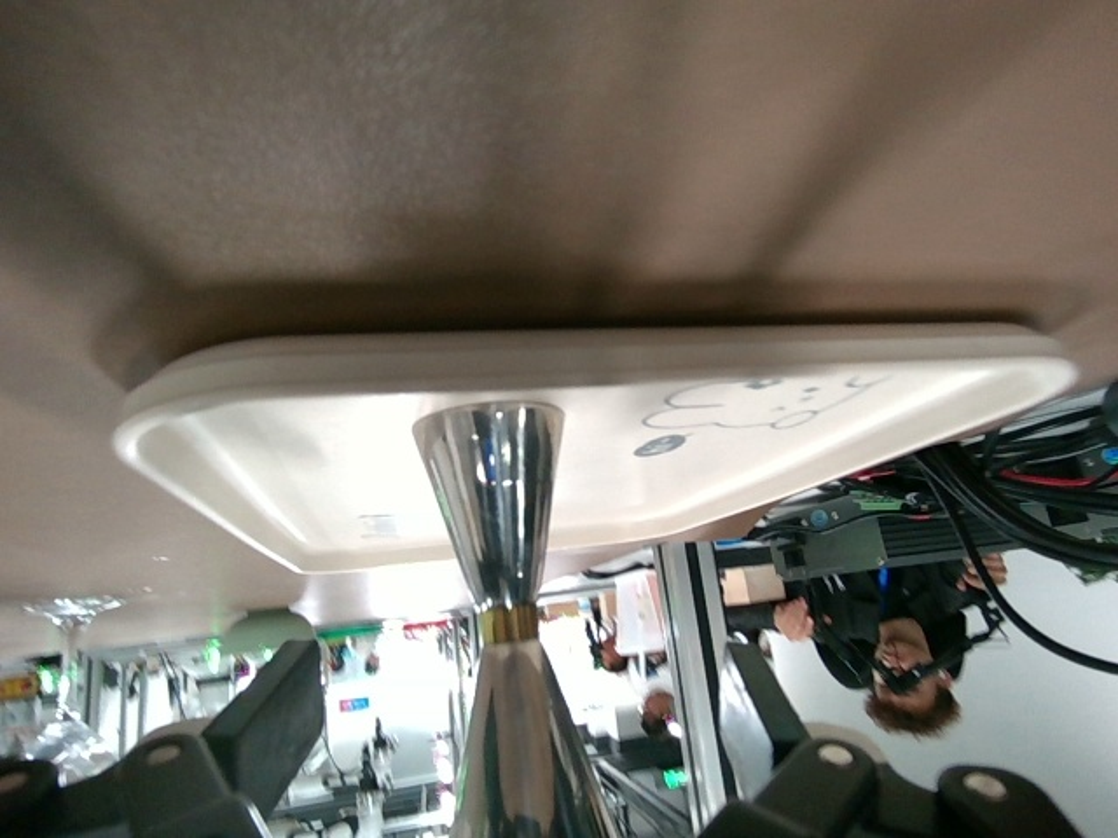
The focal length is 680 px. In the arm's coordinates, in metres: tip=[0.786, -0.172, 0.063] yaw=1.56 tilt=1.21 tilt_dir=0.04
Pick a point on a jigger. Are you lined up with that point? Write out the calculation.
Jigger: pixel (526, 776)
Spot straight below the gripper: (515, 624)
Gap right in the image: about 0.000 m
Gap up in the image: about 0.015 m (measured in the arm's xy plane; from this camera angle, the point appears below the landing spot)
Image right, in the arm's axes = (cos(yaw), sin(yaw)) = (cos(1.56), sin(1.56)) = (0.011, 1.000)
Image up, in the arm's axes = (-sin(yaw), cos(yaw)) = (-1.000, 0.011)
Move = gap right * image right + gap up * image up = 0.000 * (0.011, 1.000) + 0.015 * (-1.000, 0.011) = (-0.015, 0.000) m
New position = tip + move = (0.786, -0.172) + (-0.015, 0.000) = (0.771, -0.172) m
Length of the move = sqrt((-0.015)^2 + 0.000^2) = 0.015 m
Lined up (within 0.02 m)? 0.015 < 0.02, so yes
